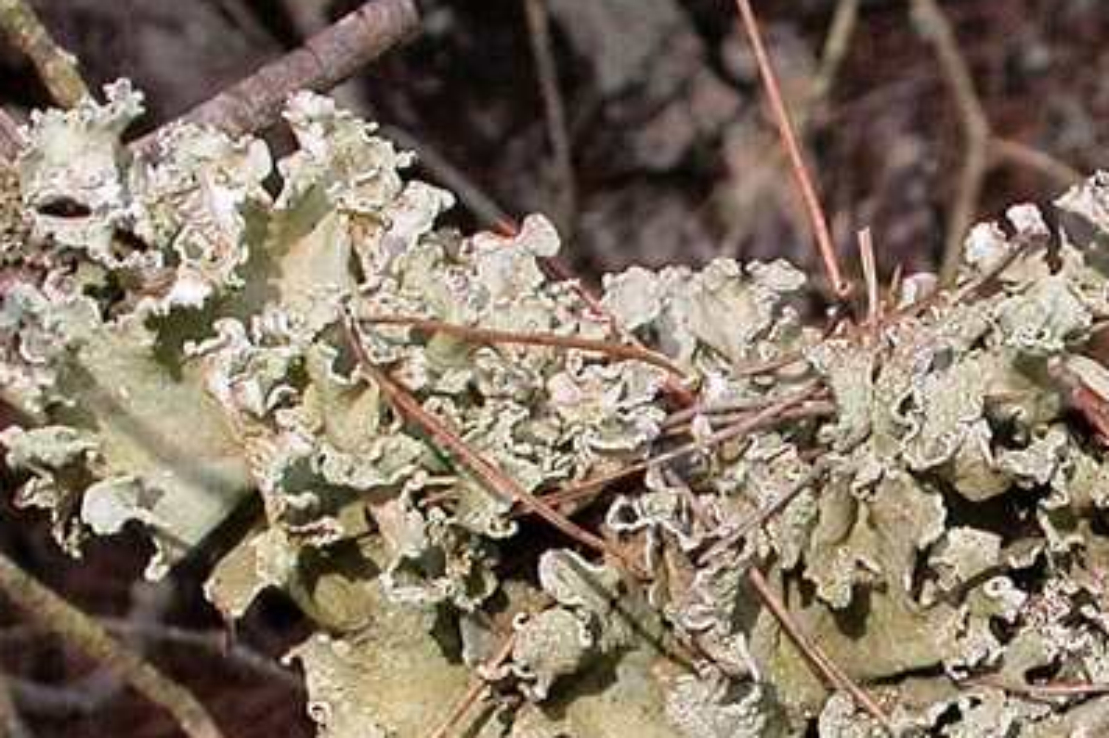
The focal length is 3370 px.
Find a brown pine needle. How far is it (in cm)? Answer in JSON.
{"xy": [536, 341], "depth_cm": 41.9}
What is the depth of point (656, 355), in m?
0.429
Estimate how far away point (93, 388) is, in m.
0.415
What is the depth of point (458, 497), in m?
0.417
